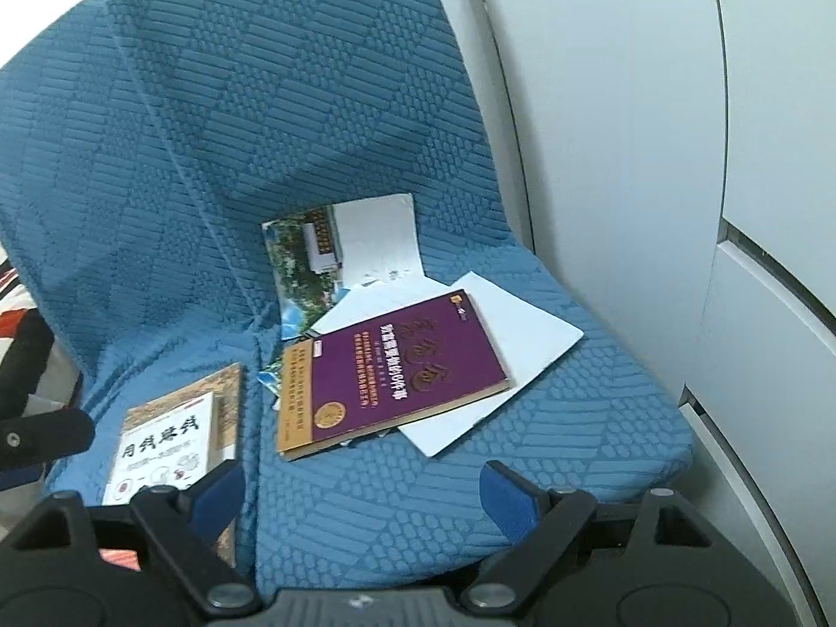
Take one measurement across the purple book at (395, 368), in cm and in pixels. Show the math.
Actual size ≈ 20.7 cm
Edges: (280, 407), (488, 338)
Apparent size = √((488 − 280)² + (407 − 338)²) = 219 px
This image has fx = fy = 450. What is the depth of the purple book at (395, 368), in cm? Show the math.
Depth = focal length × actual size ÷ apparent size = 450 × 20.7 ÷ 219 = 42.5 cm
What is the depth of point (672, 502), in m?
0.07
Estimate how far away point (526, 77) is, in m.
0.41
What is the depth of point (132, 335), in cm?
61.2
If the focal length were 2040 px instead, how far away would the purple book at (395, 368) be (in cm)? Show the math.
Depth = focal length × actual size ÷ apparent size = 2040 × 20.7 ÷ 219 = 192.8 cm
